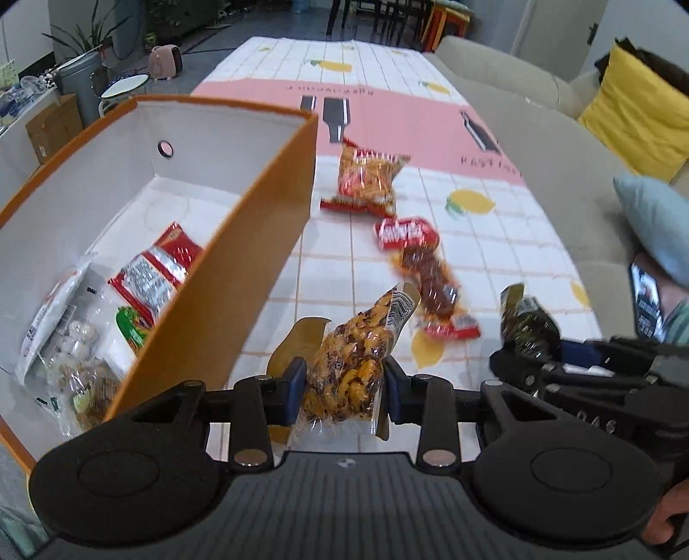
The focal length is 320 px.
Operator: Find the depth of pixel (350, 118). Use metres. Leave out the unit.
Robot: 0.465
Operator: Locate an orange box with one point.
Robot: (241, 276)
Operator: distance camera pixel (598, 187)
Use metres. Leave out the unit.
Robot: 0.511
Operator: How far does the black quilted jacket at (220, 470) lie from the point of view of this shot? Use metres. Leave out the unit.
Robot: black quilted jacket not found
